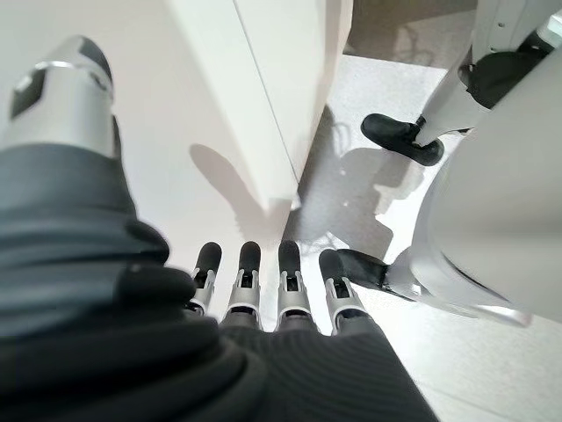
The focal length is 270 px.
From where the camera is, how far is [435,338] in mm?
556

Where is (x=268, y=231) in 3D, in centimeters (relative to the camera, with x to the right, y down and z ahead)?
(1.0, 6.2, 47.3)

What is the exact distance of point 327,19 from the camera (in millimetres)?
446

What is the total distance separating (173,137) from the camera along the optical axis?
0.585 ft

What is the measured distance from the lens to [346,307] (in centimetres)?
9.5

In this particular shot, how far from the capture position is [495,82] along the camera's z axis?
0.296 m

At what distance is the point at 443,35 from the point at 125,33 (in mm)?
812

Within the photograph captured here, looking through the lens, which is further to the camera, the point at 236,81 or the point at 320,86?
the point at 320,86

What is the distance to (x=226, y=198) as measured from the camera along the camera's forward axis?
0.916 ft

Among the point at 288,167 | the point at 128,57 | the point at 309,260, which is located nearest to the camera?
the point at 128,57

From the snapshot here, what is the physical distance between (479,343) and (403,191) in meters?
0.318

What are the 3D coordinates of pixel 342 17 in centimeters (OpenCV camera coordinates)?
(15.4, -34.3, 54.2)

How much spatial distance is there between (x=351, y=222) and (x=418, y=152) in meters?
0.208

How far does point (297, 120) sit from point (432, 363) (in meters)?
0.530

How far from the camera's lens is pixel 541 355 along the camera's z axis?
0.524 m

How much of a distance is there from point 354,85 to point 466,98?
1.195 ft

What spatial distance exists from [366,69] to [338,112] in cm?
13.1

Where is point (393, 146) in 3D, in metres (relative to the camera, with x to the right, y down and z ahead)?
(0.294, -0.111, 0.629)

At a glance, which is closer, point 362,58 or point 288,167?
point 288,167

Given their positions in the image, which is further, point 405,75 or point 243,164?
point 405,75

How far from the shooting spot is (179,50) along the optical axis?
16.3 centimetres

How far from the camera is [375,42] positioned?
71.0 centimetres

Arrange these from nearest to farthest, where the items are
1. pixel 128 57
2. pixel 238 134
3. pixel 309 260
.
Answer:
pixel 128 57
pixel 238 134
pixel 309 260
